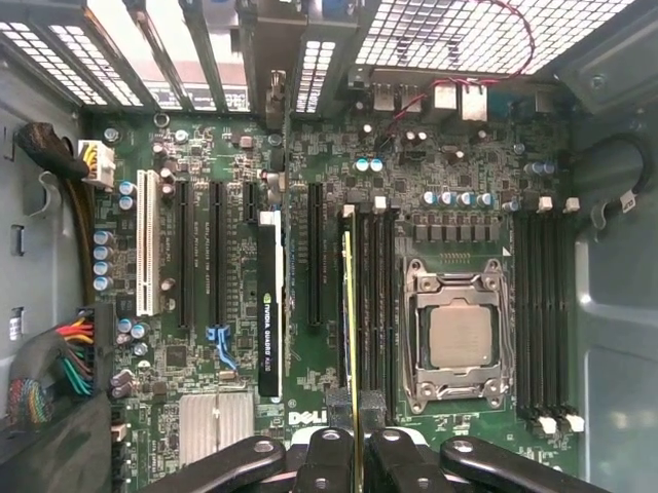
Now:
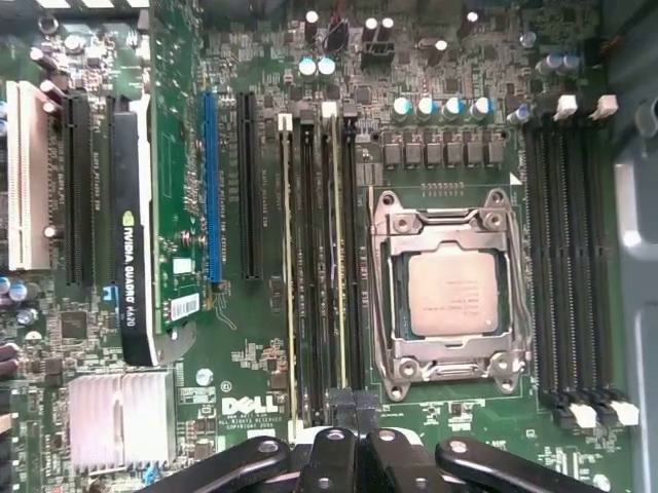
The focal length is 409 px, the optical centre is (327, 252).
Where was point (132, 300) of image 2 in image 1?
[268, 353]
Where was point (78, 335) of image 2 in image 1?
[179, 364]
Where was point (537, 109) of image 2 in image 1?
[523, 201]
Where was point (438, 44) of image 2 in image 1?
[458, 153]
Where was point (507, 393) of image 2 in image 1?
[495, 408]
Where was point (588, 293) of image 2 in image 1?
[554, 336]
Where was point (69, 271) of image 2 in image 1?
[179, 316]
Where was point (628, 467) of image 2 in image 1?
[575, 460]
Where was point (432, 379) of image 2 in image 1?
[443, 398]
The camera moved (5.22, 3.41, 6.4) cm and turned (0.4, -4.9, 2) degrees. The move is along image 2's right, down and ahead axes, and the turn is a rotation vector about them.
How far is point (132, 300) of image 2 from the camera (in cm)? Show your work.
In image 1: (268, 353)
Lens distortion: small
Corrected for the turn = (268, 353) rotated by (-0.4, 4.9, -2) degrees = (307, 357)
Shift in x = 307 − 132 = 175 px
Pixels from centre = 307 − 327 = -20 px
Depth = (focal length × move right − pixels from centre × move ahead) ÷ shift = (409 × 5.22 − (-20) × 6.4) ÷ 175 = (2134.98 − (-128)) ÷ 175 = 2262.98 ÷ 175 = 12.9 cm
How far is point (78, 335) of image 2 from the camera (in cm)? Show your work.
In image 1: (179, 364)
Lens distortion: small
Corrected for the turn = (179, 364) rotated by (-0.4, 4.9, -2) degrees = (221, 368)
Shift in x = 221 − 78 = 143 px
Pixels from centre = 221 − 327 = -106 px
Depth = (focal length × move right − pixels from centre × move ahead) ÷ shift = (409 × 5.22 − (-106) × 6.4) ÷ 143 = (2134.98 − (-678.4)) ÷ 143 = 2813.38 ÷ 143 = 19.7 cm
